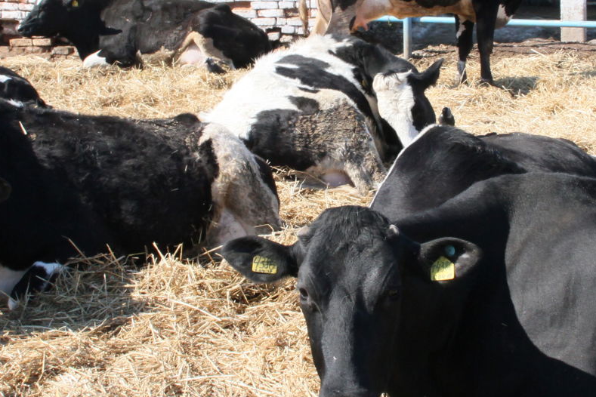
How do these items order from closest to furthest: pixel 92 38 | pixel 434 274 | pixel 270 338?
1. pixel 434 274
2. pixel 270 338
3. pixel 92 38

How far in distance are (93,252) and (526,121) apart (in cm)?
442

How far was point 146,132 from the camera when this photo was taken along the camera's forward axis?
610 centimetres

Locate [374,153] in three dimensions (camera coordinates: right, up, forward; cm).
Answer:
(51, 30, 721)

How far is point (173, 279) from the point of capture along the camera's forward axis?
5.29 m

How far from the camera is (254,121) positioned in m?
7.18

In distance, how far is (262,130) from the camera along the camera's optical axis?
7.15 meters

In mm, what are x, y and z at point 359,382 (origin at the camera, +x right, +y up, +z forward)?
(175, -521, 3115)

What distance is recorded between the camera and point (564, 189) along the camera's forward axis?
3.84 meters

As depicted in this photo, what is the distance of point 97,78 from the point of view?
11.6 metres

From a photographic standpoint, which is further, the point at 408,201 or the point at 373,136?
the point at 373,136

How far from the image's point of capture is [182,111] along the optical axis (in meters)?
9.56

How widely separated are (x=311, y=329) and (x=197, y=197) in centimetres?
259

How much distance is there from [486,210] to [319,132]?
11.2 feet

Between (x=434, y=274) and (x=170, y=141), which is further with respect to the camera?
(x=170, y=141)

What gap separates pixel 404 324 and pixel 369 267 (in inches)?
10.5

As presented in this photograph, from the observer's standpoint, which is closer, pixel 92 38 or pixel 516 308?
pixel 516 308

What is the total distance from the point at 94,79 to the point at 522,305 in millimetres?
8526

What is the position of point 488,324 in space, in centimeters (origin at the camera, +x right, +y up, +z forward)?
(63, -42, 360)

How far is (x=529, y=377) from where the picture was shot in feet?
11.4

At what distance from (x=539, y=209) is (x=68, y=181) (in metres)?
2.71

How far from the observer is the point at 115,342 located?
15.1ft

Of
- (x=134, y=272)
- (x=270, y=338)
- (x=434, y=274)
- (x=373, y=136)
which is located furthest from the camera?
(x=373, y=136)
